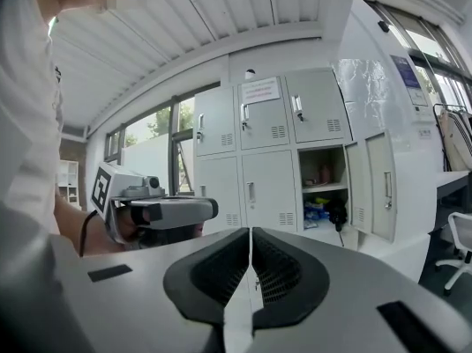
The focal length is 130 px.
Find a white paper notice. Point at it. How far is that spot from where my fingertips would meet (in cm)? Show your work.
Where the fingertips would meet: pixel (247, 222), depth: about 10.7 cm
White paper notice: pixel (262, 91), depth: about 73.4 cm
Forward = object depth - fingertip depth = 73.4 - 10.7 = 62.7 cm
Right of the fingertips: about 4.6 cm
Down from the fingertips: about -46.2 cm
Distance = sqrt(forward^2 + right^2 + down^2) = sqrt(62.7^2 + 4.6^2 + (-46.2)^2) = 78.0 cm
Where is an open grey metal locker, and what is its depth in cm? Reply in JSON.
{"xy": [307, 161], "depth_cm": 101.9}
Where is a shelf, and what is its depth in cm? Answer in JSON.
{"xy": [325, 187], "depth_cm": 66.2}
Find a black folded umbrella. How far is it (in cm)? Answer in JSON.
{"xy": [335, 216], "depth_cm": 65.0}
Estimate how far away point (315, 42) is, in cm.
115.8
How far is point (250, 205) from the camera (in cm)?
68.4
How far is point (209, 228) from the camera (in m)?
0.723
